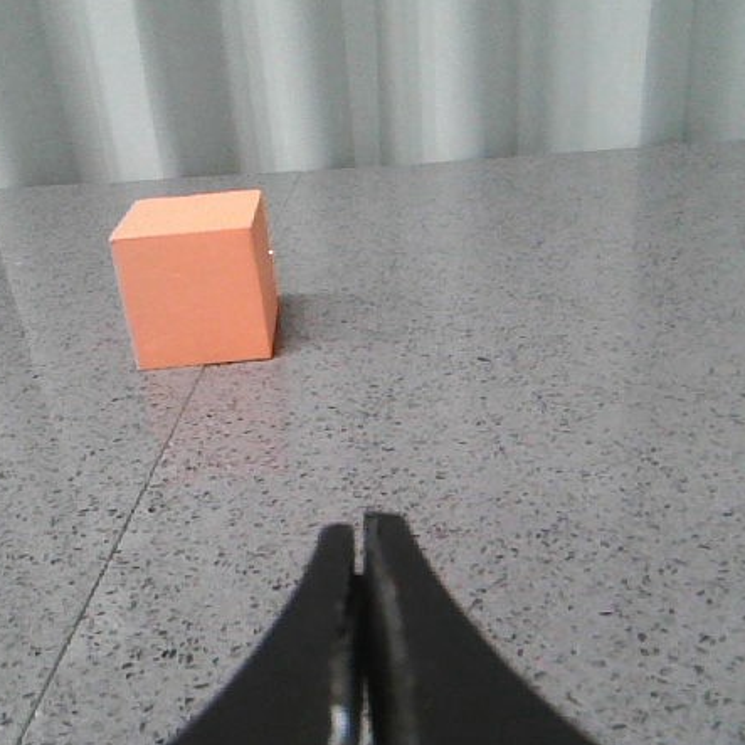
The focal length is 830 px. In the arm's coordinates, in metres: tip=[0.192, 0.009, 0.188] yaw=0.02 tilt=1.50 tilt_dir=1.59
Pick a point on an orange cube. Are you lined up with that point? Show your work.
Orange cube: pixel (195, 276)
Spot straight below the gripper: below the image
Error right in the image ≈ -0.074 m
Error up in the image ≈ 0.245 m
Image right, in the arm's axes = (cos(yaw), sin(yaw)) = (cos(0.02), sin(0.02)) = (1.000, 0.020)
Image up, in the arm's axes = (-sin(yaw), cos(yaw)) = (-0.020, 1.000)
Move = error right · image right + error up · image up = -0.074 · (1.000, 0.020) + 0.245 · (-0.020, 1.000) = (-0.079, 0.244) m
Goal = tip + move = (0.192, 0.009) + (-0.079, 0.244) = (0.113, 0.253) m
Distance to move = √((-0.079)² + 0.244²) = 0.256 m
Lined up (within 0.02 m)? 0.256 ≥ 0.02, so no
